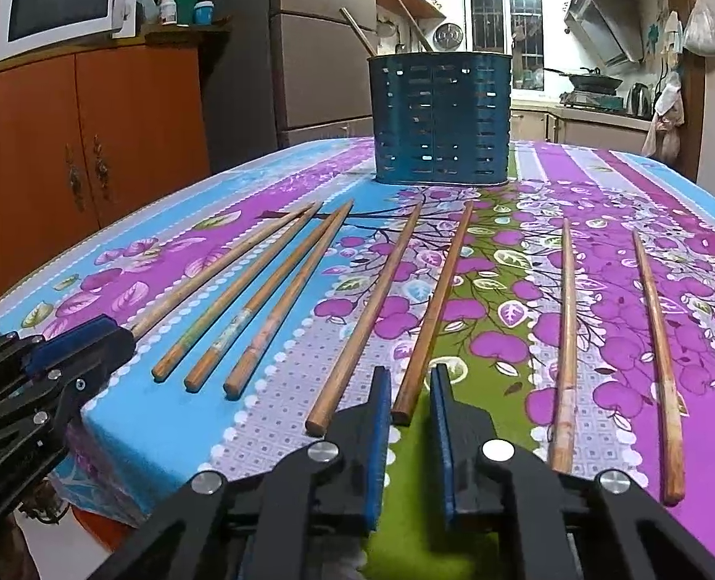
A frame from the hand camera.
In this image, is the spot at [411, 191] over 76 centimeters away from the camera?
no
